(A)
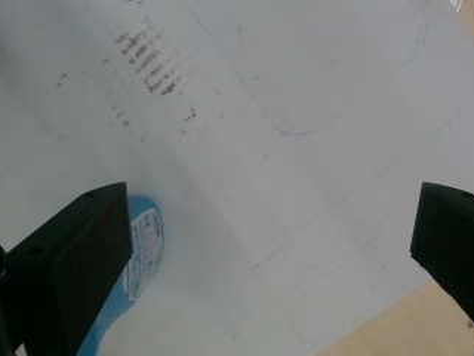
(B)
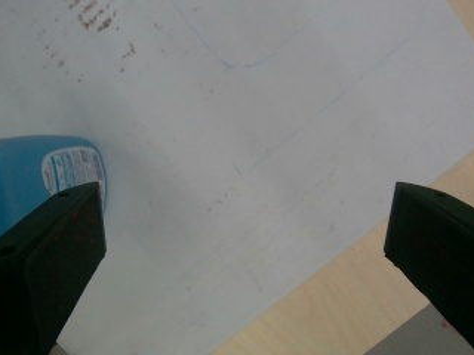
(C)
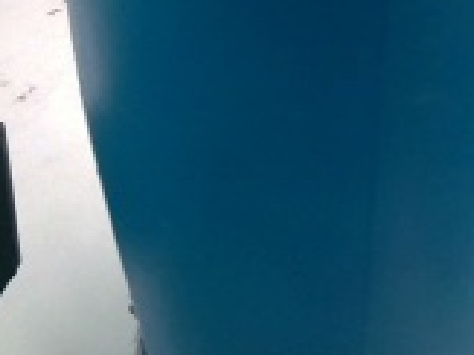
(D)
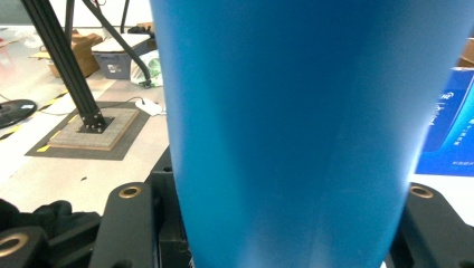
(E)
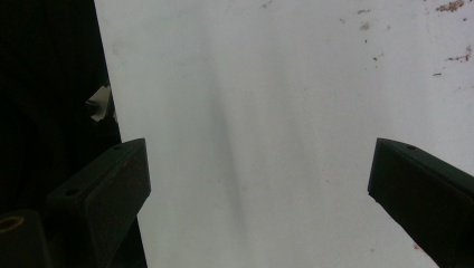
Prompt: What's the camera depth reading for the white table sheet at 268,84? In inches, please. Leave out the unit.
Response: 6.7

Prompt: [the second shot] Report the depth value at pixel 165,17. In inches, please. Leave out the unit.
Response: 11.6

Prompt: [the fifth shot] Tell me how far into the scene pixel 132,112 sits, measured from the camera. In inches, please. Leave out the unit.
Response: 7.1

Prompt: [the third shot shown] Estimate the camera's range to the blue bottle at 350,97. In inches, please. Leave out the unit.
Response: 1.3

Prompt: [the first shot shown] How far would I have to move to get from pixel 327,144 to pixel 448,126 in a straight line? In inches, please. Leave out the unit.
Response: 4.7

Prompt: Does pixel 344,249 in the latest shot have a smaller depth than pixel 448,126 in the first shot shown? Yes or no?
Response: yes

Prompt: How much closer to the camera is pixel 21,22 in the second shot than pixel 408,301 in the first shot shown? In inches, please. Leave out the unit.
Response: 2.3

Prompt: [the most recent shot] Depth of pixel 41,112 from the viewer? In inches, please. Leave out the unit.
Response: 11.5

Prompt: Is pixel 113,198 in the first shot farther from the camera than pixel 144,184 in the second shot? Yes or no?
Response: no

